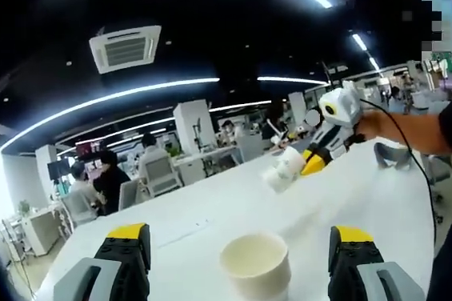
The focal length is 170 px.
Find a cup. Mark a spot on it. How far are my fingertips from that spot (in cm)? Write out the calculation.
Where the fingertips would meet: pixel (239, 216), depth ≈ 12.4 cm
Cup: pixel (282, 174), depth ≈ 31.4 cm
Forward = object depth − fingertip depth = 31.4 − 12.4 = 19.0 cm
Right of the fingertips ≈ 7.6 cm
Down from the fingertips ≈ -0.5 cm
Total distance = √(forward² + right² + down²) = √(19.0² + 7.6² + (-0.5)²) = 20.5 cm
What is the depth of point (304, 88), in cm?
534.3
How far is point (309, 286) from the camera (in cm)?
18.5
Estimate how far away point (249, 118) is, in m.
5.647
